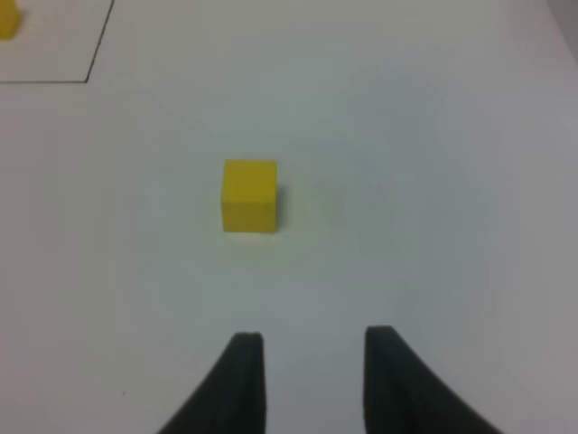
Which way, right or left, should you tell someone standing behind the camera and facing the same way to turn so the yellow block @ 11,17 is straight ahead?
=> left
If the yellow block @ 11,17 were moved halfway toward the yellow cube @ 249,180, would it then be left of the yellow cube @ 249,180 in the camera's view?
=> yes
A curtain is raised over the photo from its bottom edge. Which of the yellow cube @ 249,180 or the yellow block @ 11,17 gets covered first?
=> the yellow cube
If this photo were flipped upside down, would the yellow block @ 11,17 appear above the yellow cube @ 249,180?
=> no
